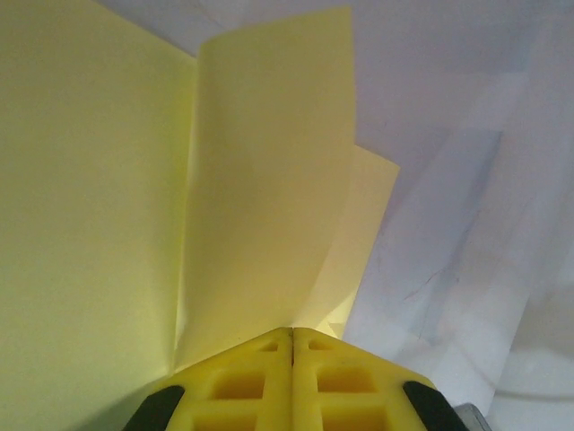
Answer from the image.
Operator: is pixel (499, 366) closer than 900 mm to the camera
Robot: Yes
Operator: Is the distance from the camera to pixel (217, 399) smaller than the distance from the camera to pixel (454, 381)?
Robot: Yes
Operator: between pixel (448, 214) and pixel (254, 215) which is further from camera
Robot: Pixel (448, 214)
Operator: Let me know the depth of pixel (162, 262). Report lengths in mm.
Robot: About 62 mm
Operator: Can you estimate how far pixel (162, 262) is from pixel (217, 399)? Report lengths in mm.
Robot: About 29 mm
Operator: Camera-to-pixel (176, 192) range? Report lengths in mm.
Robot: About 62 mm
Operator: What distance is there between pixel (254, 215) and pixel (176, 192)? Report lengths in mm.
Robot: About 21 mm
